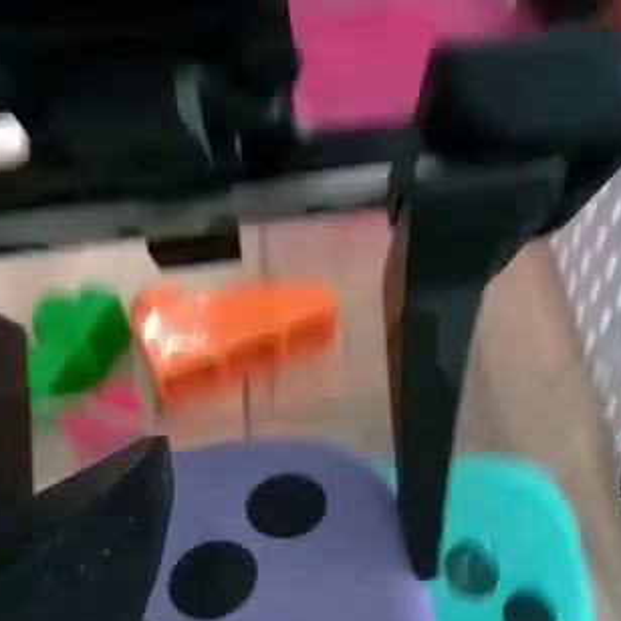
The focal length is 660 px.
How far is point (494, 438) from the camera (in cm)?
33.6
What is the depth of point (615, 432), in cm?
34.0
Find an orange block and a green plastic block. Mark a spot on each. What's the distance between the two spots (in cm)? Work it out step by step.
Orange block: at (222, 333), depth: about 31.7 cm
Green plastic block: at (79, 345), depth: about 30.2 cm
Gap in the image plane: about 6.4 cm
Depth gap = 31.7 - 30.2 = 1.5 cm
Total distance = sqrt(gap in the image plane^2 + depth gap^2) = sqrt(6.4^2 + 1.5^2) = 6.6 cm
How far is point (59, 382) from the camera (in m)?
0.294
